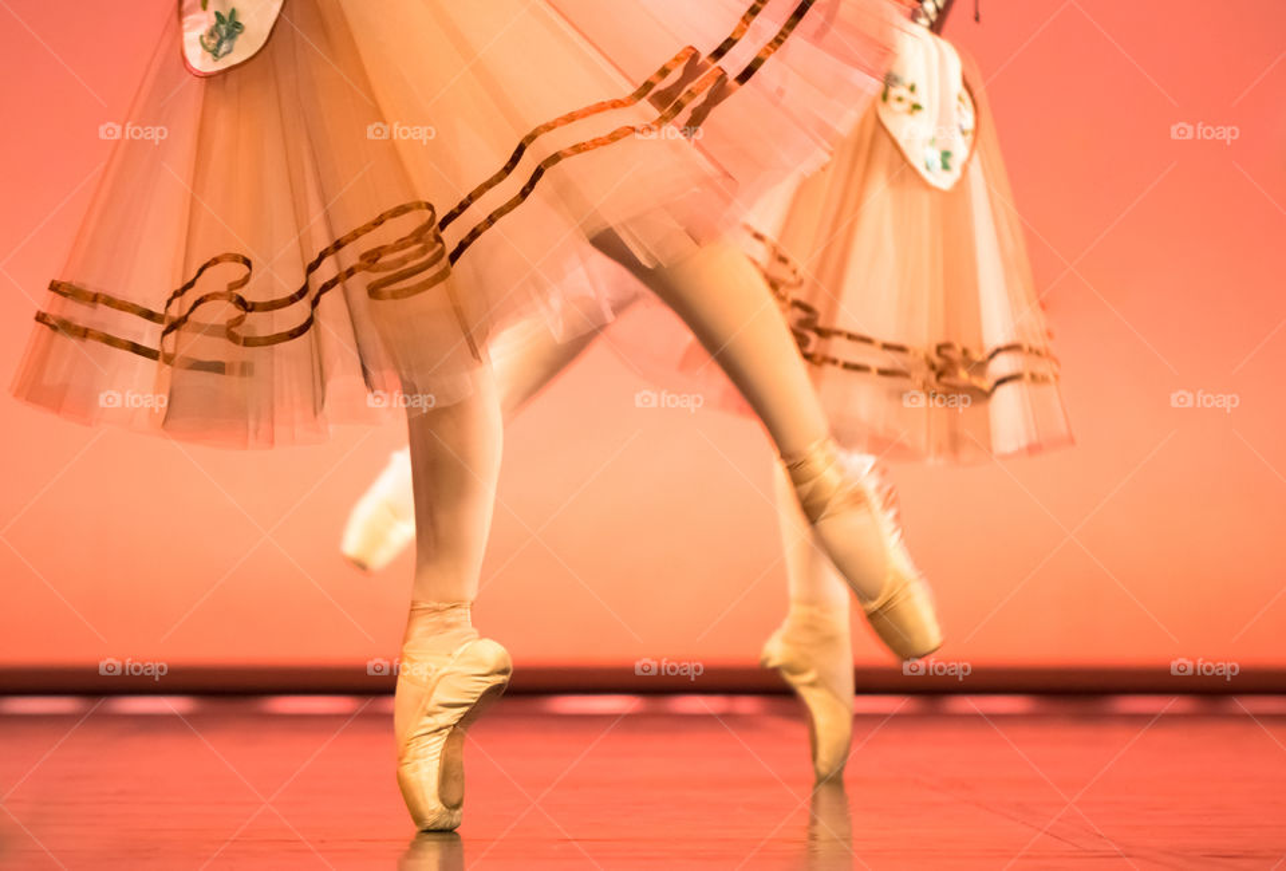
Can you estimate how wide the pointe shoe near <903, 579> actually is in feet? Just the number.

0.3

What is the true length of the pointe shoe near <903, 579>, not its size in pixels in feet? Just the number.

0.8

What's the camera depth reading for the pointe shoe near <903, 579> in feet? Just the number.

7.3

